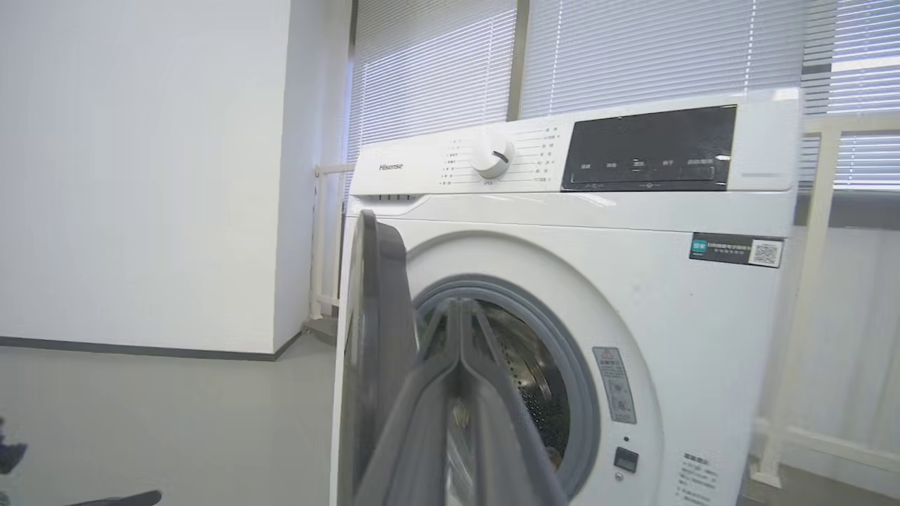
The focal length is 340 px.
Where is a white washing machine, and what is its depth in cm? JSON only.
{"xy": [598, 220], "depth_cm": 35.3}
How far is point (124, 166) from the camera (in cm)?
135.4
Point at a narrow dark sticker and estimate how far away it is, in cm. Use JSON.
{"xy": [748, 250], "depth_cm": 27.8}
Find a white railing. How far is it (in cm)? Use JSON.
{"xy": [782, 433], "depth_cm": 80.9}
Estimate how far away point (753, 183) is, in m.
0.275
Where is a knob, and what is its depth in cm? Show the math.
Location: (492, 148)
Edge pixels: (475, 169), (507, 137)
Apparent size = sqrt((507 - 475)^2 + (169 - 137)^2) = 45 px
Real size: about 5.5 cm
Distance from the camera = focal length * real size / apparent size = 340 * 5.5 / 45 = 41.6 cm
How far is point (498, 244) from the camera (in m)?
0.435
